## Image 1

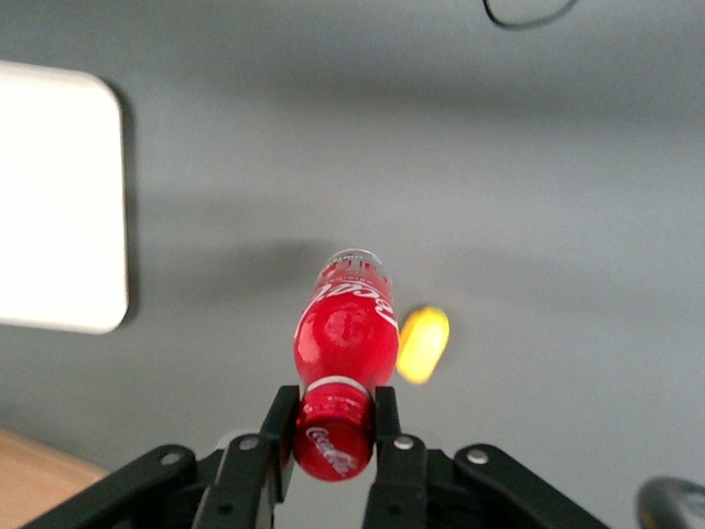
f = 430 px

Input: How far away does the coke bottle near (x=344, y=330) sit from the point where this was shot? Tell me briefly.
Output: The range from the camera to the coke bottle near (x=344, y=330) is 7.0 inches.
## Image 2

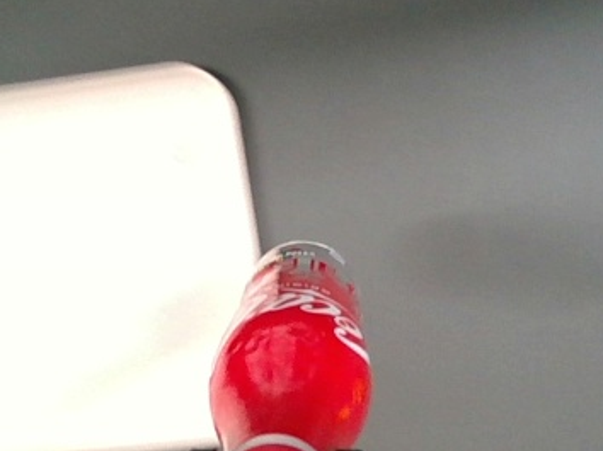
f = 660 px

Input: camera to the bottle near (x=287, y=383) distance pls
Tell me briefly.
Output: From the lens, the bottle near (x=287, y=383) is about 6.6 inches away.
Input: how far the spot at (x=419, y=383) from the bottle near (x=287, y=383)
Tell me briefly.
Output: The Euclidean distance from the spot at (x=419, y=383) to the bottle near (x=287, y=383) measures 12.8 inches.
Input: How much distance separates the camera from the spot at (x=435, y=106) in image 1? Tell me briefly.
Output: In camera coordinates, the spot at (x=435, y=106) in image 1 has a depth of 16.4 inches.
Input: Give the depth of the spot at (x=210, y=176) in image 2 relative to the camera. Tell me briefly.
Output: In camera coordinates, the spot at (x=210, y=176) in image 2 has a depth of 17.6 inches.
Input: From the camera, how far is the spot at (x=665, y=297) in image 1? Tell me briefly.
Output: The camera is separated from the spot at (x=665, y=297) in image 1 by 19.1 inches.
